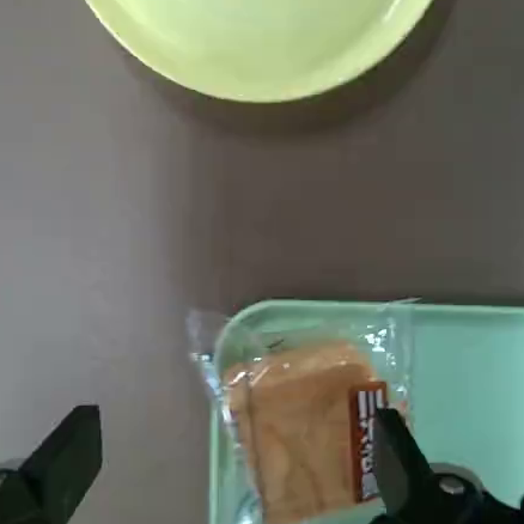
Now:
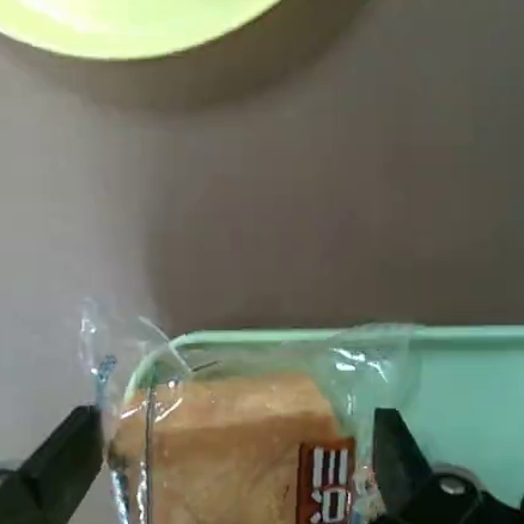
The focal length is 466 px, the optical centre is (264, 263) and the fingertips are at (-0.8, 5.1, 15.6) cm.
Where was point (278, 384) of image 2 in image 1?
[327, 350]
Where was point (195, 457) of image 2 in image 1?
[279, 404]
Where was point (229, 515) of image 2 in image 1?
[306, 440]
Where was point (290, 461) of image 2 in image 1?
[342, 400]
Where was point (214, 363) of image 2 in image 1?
[282, 340]
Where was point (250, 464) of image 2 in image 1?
[316, 405]
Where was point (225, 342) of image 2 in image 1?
[288, 313]
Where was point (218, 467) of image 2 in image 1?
[295, 408]
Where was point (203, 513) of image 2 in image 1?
[289, 441]
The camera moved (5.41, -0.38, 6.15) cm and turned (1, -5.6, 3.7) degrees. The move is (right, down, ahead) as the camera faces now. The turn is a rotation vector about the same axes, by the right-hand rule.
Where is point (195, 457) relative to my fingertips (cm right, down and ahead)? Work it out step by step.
In image 1: (279, 404)
Lens distortion: small
Corrected for the turn = (279, 404) rotated by (-1, 5.6, -3.7) degrees = (335, 411)
Disparity in x = 335 - 195 = 140 px
Pixels from centre = 335 - 264 = 71 px
Depth = (focal length * move right - pixels from centre * move ahead) / disparity = (466 * 5.41 - 71 * 6.15) / 140 = (2521.06 - 436.65) / 140 = 2084.41 / 140 = 14.9 cm
Right of the camera = (x - centre x) * depth / focal length = (195 - 264) * 14.9 / 466 = -2.2 cm
Down from the camera = (y - centre y) * depth / focal length = (457 - 263) * 14.9 / 466 = 6.2 cm
Offset = (right, down, depth) - fingertips = (-2.2, 6.2, 14.9) - (-0.8, 5.1, 15.6) = (-1.4, 1.1, -0.7) cm
Between the fingers? maybe
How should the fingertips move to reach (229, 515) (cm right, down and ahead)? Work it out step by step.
In image 1: (306, 440)
Lens distortion: small
Corrected for the turn = (306, 440) rotated by (-1, 5.6, -3.7) degrees = (365, 447)
Disparity in x = 365 - 229 = 136 px
Pixels from centre = 365 - 264 = 101 px
Depth = (focal length * move right - pixels from centre * move ahead) / disparity = (466 * 5.41 - 101 * 6.15) / 136 = (2521.06 - 621.15) / 136 = 1899.91 / 136 = 14.0 cm
Right of the camera = (x - centre x) * depth / focal length = (229 - 264) * 14.0 / 466 = -1.1 cm
Down from the camera = (y - centre y) * depth / focal length = (515 - 263) * 14.0 / 466 = 7.6 cm
Offset = (right, down, depth) - fingertips = (-1.1, 7.6, 14.0) - (-0.8, 5.1, 15.6) = (-0.3, 2.5, -1.6) cm
Between the fingers? no
